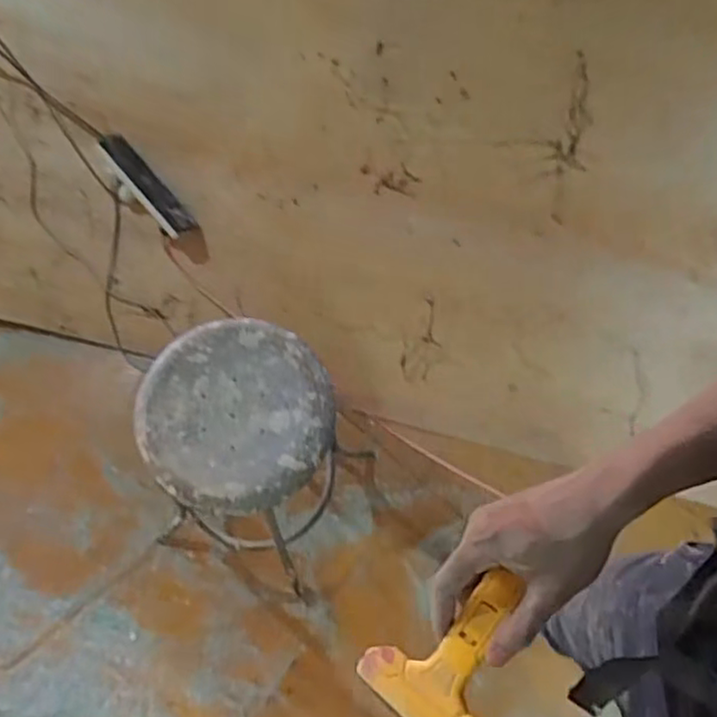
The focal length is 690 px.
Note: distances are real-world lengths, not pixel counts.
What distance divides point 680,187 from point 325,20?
748mm

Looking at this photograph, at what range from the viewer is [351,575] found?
4.385ft

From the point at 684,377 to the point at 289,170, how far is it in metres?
0.869

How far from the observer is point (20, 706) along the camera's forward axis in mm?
1229

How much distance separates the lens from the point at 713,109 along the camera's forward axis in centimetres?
129.6

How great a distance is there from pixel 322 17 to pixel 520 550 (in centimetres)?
108.9

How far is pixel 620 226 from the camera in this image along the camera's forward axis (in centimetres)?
139.7

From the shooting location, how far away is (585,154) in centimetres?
133.6

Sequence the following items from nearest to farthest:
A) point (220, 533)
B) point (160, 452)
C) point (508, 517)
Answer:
point (508, 517), point (160, 452), point (220, 533)

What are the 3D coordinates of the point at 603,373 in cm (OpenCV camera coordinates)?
(49.1, 3.0, 138.0)

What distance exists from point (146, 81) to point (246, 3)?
0.793 feet

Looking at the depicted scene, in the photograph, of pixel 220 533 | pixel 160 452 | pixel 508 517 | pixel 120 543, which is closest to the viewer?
pixel 508 517

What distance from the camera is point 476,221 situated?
1.371 meters

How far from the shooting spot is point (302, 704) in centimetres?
125.8

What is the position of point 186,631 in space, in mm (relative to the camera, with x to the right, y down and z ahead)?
(-322, 511, 1292)

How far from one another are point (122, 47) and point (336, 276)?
22.39 inches

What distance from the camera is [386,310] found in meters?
1.398

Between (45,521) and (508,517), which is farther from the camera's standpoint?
(45,521)

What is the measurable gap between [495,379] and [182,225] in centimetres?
69.5

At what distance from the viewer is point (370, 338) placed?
1.402 metres

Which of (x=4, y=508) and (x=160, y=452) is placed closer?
(x=160, y=452)

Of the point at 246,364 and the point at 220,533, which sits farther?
the point at 220,533

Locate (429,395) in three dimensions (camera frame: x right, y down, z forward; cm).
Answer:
(14.7, 7.7, 142.2)
